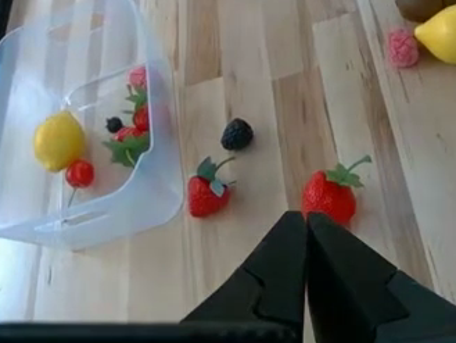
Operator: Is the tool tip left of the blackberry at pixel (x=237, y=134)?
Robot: no
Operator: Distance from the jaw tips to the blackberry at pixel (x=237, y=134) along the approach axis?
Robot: Estimated 9.4 in.
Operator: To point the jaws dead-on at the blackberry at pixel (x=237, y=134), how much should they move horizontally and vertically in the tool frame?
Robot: Go 1.5 in left and 1.9 in down.
